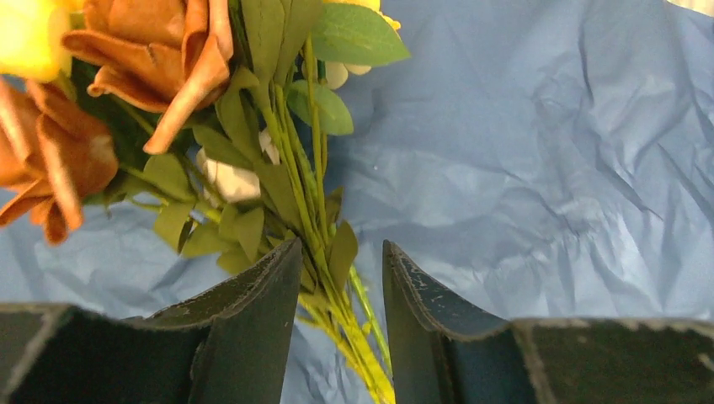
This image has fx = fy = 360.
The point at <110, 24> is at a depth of 10.7 cm.
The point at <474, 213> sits 20.5 cm from the camera.
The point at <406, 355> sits 8.0 cm from the camera.
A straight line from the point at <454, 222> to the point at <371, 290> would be 6.0 cm long.
